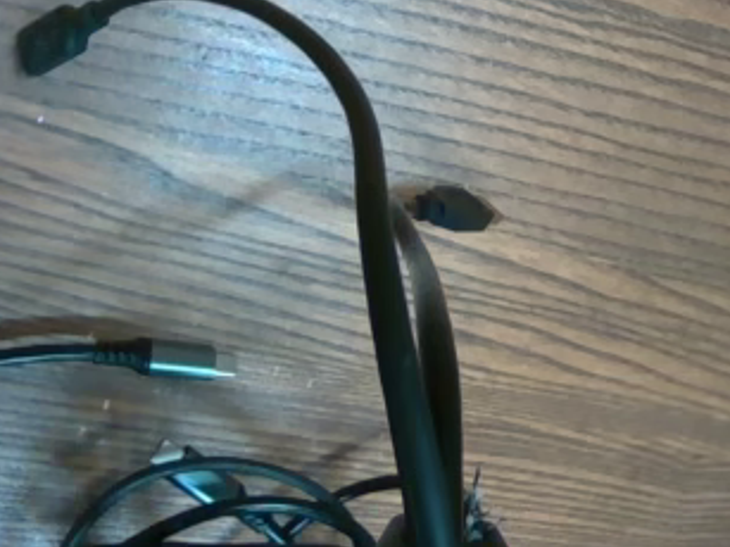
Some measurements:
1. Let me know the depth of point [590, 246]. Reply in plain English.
Close to 29.8 centimetres.
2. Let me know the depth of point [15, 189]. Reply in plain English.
Close to 23.3 centimetres.
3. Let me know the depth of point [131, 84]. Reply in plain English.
Close to 23.7 centimetres.
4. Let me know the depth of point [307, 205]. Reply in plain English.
Close to 26.0 centimetres.
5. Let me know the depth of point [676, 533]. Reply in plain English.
Close to 34.5 centimetres.
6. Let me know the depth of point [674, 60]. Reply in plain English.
Close to 29.4 centimetres.
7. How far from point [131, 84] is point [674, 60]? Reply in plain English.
My estimate is 20.0 centimetres.
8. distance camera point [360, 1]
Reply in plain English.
Roughly 25.3 centimetres from the viewpoint.
